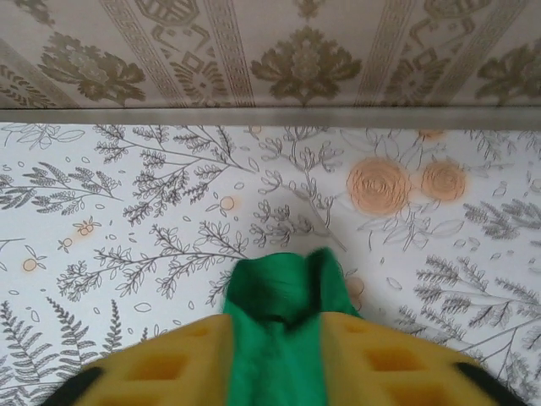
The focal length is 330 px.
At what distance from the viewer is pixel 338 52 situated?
19.2 cm

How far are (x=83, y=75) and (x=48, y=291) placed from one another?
0.144m

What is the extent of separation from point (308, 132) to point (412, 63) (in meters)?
0.075

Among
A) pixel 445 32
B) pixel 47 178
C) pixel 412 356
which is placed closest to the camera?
pixel 412 356

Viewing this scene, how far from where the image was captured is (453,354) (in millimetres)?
66

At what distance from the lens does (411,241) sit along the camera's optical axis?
0.201 metres

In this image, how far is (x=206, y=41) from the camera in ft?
0.611

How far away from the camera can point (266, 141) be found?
22.4 centimetres

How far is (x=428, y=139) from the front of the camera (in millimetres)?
216

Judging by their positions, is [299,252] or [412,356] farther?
[299,252]

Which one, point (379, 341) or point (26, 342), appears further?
point (26, 342)

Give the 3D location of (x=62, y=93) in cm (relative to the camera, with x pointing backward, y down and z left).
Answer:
(-24.2, -8.1, 15.7)

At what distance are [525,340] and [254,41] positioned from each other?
8.94 inches

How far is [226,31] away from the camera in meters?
0.179

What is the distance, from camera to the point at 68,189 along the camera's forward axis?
22.5cm

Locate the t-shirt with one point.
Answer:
[284,287]

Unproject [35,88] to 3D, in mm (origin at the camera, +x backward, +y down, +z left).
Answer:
(-238, -83, 173)

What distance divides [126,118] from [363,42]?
0.175 meters
